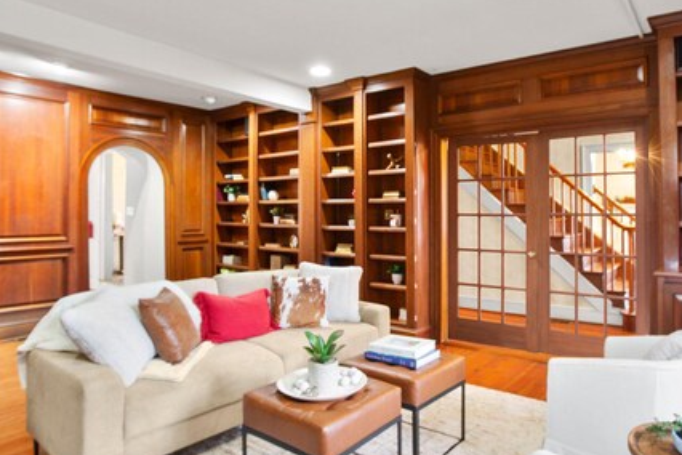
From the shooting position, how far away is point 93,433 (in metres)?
2.18

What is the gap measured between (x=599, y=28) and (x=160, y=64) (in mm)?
3528

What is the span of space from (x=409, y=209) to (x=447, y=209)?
47 cm

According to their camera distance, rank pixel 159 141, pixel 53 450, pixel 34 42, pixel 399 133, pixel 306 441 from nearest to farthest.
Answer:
pixel 306 441, pixel 53 450, pixel 34 42, pixel 399 133, pixel 159 141

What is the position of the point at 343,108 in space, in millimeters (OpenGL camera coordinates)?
(49, 1390, -5593)

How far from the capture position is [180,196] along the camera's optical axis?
6.56 m

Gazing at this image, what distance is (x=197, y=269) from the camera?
6.78m

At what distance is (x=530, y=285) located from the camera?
4272 millimetres

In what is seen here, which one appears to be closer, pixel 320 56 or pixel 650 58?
pixel 650 58

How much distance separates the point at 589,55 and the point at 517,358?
8.95 feet

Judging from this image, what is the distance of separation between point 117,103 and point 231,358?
4305 mm

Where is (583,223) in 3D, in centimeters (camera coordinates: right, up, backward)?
(219, 3, -410)

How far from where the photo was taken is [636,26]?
11.1ft

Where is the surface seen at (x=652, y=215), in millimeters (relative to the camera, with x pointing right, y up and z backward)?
(2511, 95, -3626)

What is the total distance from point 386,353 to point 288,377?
24.3 inches

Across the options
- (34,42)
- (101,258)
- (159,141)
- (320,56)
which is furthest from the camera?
(101,258)

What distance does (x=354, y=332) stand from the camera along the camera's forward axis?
11.5 feet

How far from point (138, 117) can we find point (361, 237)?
3292mm

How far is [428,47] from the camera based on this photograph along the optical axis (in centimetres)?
402

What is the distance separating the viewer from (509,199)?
14.9 ft

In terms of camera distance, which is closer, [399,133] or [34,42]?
[34,42]

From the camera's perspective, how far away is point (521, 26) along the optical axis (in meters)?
3.50

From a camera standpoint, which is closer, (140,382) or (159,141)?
(140,382)
